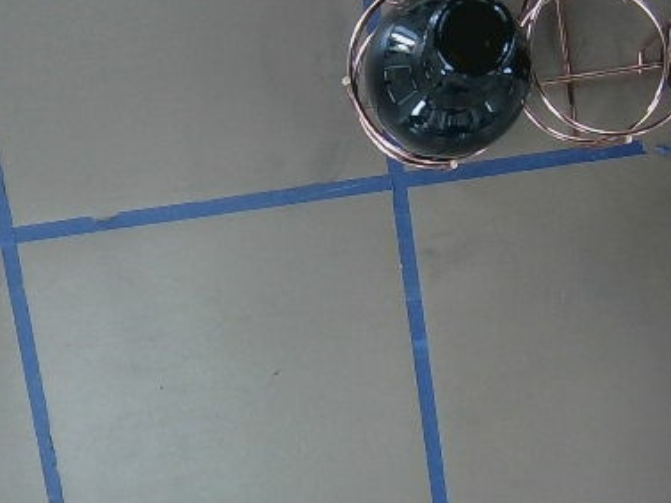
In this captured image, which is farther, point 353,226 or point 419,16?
point 353,226

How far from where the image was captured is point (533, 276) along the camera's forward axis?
51.0 centimetres

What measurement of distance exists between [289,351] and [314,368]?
19mm

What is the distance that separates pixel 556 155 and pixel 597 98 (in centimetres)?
4.3

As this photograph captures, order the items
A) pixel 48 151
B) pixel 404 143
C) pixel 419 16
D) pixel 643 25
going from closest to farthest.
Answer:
1. pixel 419 16
2. pixel 404 143
3. pixel 643 25
4. pixel 48 151

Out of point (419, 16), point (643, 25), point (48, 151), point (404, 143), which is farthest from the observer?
point (48, 151)

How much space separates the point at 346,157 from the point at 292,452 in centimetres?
19.2

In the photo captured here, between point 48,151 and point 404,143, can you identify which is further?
point 48,151

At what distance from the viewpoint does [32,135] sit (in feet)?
1.733

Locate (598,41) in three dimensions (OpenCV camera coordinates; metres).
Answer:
(0.161, -0.129, 0.496)

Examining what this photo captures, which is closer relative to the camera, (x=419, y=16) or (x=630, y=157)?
(x=419, y=16)

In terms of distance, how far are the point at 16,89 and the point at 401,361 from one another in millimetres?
289

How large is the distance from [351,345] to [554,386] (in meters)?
0.133

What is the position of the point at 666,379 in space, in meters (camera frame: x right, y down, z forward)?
(0.212, 0.082, 0.508)

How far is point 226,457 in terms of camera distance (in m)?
0.535

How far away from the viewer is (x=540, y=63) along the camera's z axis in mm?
500

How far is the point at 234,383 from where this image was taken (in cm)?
53.0

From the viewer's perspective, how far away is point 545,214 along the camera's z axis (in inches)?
19.95

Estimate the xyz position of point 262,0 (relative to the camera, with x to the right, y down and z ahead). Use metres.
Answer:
(-0.043, -0.152, 0.511)

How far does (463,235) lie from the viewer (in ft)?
1.679

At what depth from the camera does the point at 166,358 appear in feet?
1.747

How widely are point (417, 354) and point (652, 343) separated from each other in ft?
0.494

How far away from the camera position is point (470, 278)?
51.3cm
